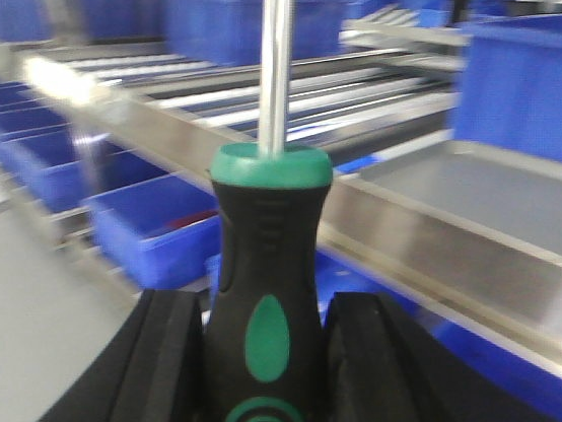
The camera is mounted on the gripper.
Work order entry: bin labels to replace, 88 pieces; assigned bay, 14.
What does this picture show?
A black and green screwdriver-like tool with a metal shaft is held upright in dark gripper fingers, with blurry metal racks and blue bins behind it.
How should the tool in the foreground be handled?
Hold it firmly by its thick handle and keep the metal shaft's end pointed away from people.
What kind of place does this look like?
It looks like a workshop or storage area with metal racks and storage containers.
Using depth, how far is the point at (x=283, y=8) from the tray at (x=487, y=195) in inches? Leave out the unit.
20.6
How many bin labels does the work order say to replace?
88 pieces
